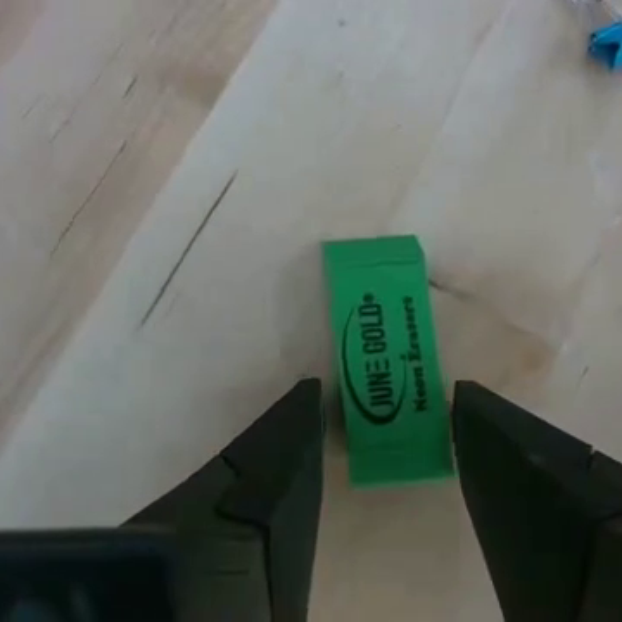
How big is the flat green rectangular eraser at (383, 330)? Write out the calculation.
Physical span ~ 4.6 cm
Edges: (372, 239), (403, 482)
Apparent span = sqrt((403 - 372)**2 + (482 - 239)**2) = 245 px
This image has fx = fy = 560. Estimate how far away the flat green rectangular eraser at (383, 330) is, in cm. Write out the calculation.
Depth = focal length * physical span / apparent span = 560 * 4.6 / 245 = 10.5 cm
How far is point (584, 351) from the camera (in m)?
0.115
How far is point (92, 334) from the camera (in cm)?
10.8
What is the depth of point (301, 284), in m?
0.113
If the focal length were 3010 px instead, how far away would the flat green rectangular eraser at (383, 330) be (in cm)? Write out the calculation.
Depth = focal length * physical span / apparent span = 3010 * 4.6 / 245 = 56.5 cm
